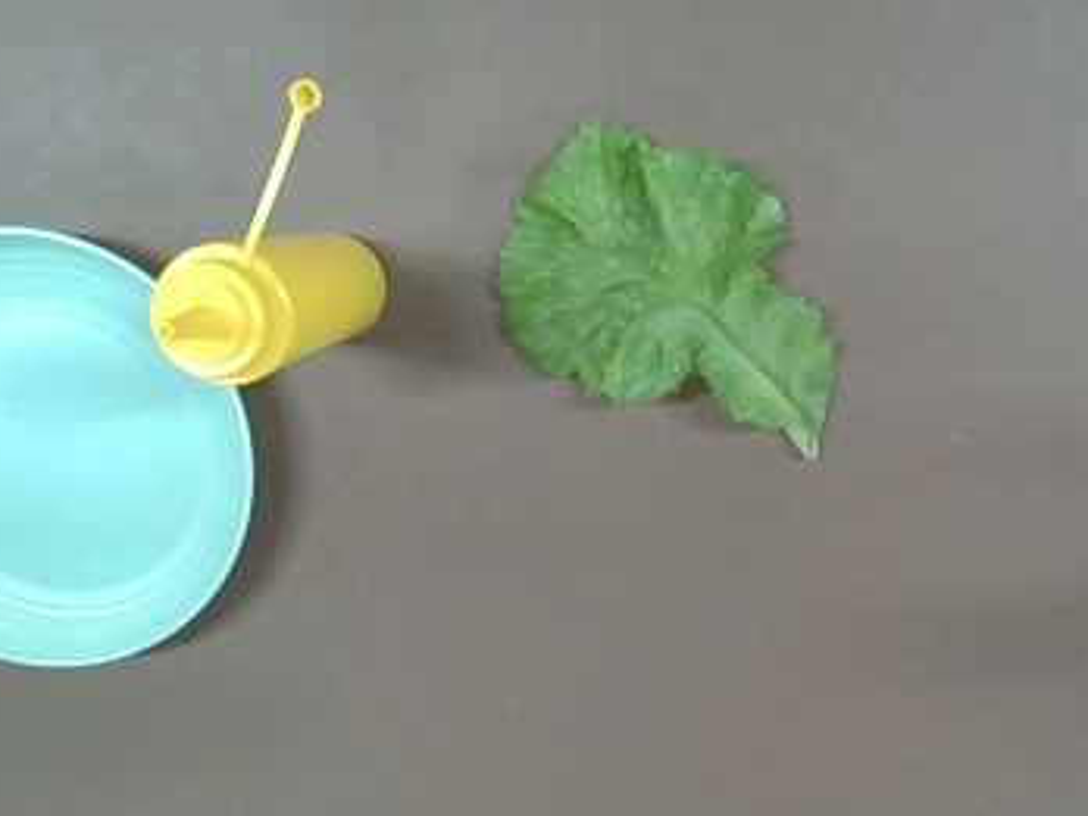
If an object at the centre and the plate at (35, 483) were listed from right to left, would the plate at (35, 483) be listed after or before the centre object?
(a) before
(b) after
b
Measuring sideways from the plate at (35, 483), which edge of the frame, right or left, could a ruler reach only in the longest distance?
(a) right
(b) left
a
